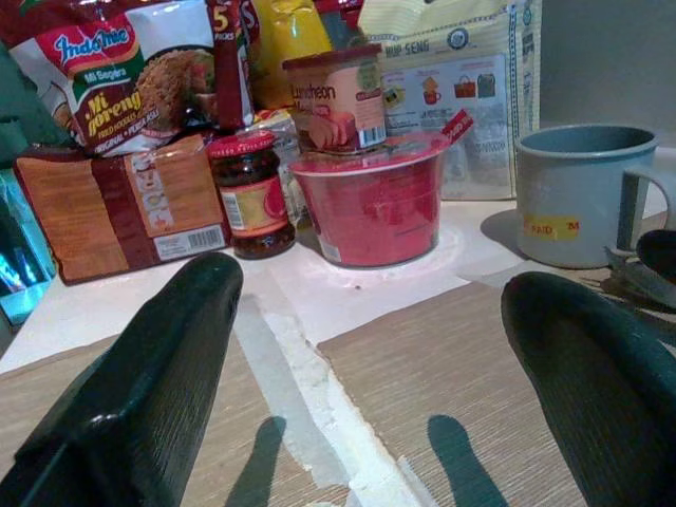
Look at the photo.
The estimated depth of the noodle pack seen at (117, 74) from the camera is 36 centimetres.
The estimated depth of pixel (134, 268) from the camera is 41 centimetres.
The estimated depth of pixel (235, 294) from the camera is 10 centimetres.
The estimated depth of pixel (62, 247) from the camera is 39 centimetres.
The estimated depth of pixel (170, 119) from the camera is 38 centimetres.
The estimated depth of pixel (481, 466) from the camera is 17 centimetres.
